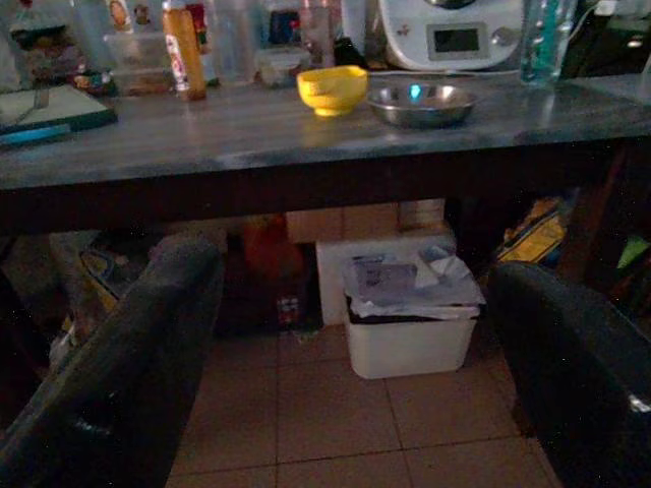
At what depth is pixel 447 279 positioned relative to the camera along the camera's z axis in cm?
97.1

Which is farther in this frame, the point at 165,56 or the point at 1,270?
the point at 1,270

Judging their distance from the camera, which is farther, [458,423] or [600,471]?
[458,423]

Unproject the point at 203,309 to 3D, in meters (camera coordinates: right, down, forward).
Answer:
(-0.025, 0.014, 0.085)

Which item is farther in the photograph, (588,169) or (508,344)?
(588,169)

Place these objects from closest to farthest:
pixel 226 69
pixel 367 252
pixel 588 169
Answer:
pixel 588 169, pixel 226 69, pixel 367 252

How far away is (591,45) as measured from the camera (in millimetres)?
939

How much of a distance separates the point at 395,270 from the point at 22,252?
944mm

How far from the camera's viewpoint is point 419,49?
2.691 ft

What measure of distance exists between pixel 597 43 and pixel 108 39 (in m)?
1.04

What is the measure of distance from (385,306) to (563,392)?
0.86 metres

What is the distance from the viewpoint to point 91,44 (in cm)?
94.9

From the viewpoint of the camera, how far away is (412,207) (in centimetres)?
109.9

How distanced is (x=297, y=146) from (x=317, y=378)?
744 millimetres

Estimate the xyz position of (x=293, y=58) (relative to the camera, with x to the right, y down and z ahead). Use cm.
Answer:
(-6.6, -35.2, 79.1)

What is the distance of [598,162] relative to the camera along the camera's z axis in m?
0.54

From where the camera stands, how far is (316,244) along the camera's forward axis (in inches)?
42.51

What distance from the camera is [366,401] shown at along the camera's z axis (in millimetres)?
998

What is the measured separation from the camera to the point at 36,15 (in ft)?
2.77

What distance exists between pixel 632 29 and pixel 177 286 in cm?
109.6

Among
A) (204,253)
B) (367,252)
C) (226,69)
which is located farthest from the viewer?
(367,252)

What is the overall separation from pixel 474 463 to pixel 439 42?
870 mm

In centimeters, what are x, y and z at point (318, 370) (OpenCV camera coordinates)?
(-2.4, 33.9, 108.6)
